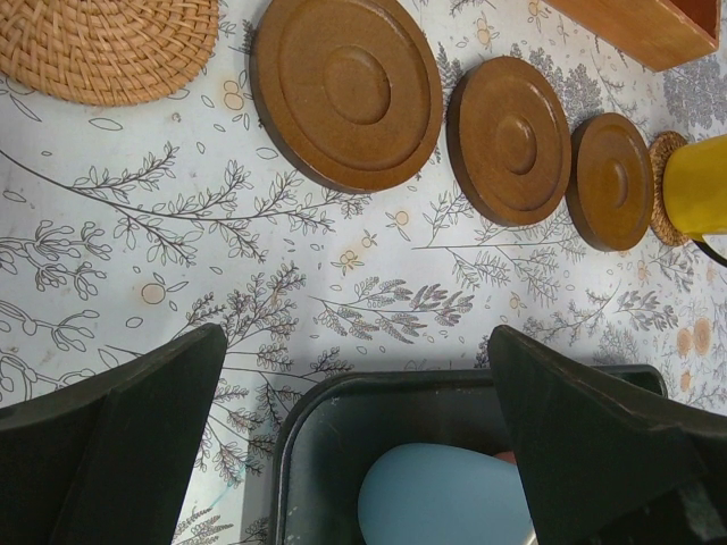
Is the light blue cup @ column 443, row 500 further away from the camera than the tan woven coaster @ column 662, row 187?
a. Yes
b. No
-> b
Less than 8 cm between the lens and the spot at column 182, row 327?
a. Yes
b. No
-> b
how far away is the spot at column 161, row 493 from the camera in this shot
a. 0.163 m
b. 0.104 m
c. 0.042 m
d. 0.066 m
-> b
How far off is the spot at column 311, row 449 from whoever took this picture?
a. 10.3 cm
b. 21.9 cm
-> b
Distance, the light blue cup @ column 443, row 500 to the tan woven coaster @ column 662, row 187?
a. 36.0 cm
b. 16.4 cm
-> a
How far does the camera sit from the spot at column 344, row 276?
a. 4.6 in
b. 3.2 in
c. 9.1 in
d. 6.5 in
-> c
